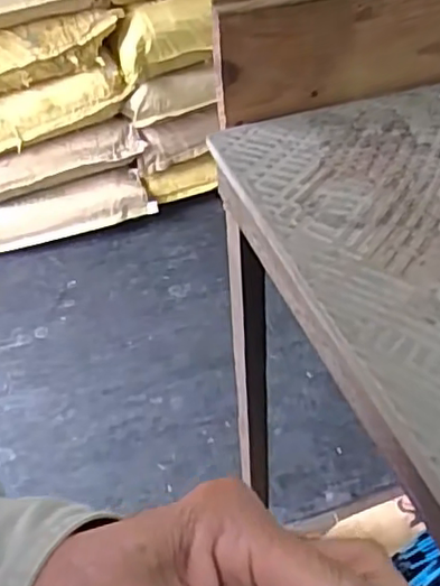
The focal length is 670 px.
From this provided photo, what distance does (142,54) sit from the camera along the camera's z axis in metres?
1.376

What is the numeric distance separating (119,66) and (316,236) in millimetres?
1116

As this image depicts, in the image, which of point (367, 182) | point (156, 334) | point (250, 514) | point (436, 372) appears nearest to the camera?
point (250, 514)

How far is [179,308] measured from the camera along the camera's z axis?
55.81 inches

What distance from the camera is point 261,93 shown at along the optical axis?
0.511 meters

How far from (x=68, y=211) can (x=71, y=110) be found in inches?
9.44

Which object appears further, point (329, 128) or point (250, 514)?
point (329, 128)

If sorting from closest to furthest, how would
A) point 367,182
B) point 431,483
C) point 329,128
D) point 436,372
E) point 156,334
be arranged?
point 431,483 → point 436,372 → point 367,182 → point 329,128 → point 156,334

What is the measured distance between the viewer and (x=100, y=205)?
1538mm

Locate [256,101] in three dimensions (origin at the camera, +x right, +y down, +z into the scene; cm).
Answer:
(2.9, -15.0, 51.5)

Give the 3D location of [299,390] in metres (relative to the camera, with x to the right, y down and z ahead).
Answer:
(0.147, 0.177, 1.262)

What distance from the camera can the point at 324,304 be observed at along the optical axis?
1.239 feet

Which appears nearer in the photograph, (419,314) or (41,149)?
(419,314)

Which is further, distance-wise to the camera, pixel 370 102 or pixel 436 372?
pixel 370 102

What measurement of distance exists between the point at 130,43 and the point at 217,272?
0.523m

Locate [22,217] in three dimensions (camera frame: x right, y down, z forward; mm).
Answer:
(-449, -173, 1513)

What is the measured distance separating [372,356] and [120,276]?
3.903 ft

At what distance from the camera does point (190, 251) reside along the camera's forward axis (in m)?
1.523

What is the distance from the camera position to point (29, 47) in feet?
4.338

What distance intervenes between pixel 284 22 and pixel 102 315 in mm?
1028

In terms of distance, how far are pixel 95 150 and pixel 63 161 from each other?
0.252 feet

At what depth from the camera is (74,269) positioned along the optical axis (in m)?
1.518

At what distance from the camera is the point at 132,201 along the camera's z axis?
1.546 metres
